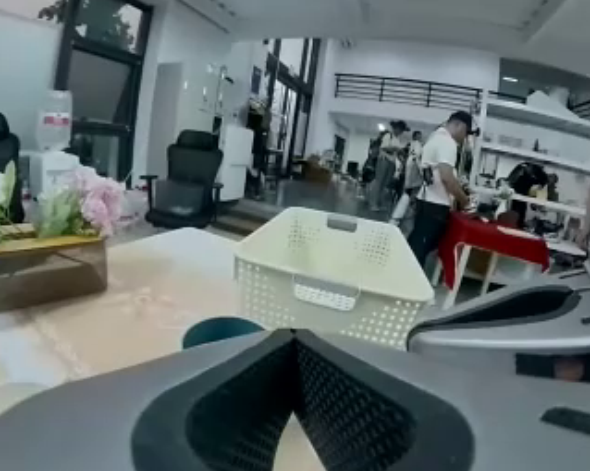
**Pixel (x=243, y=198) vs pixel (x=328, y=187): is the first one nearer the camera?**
Yes

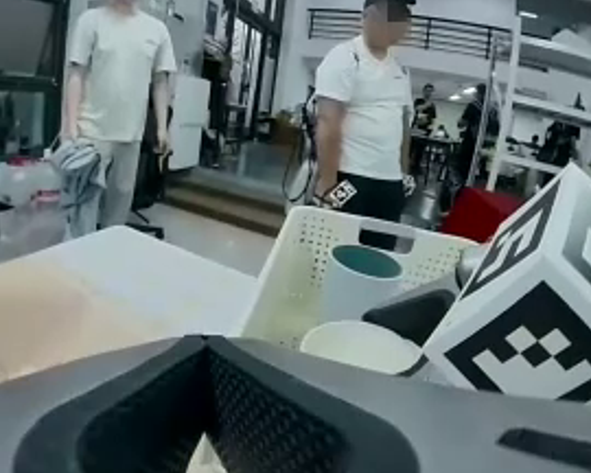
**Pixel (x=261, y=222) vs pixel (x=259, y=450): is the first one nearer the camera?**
No

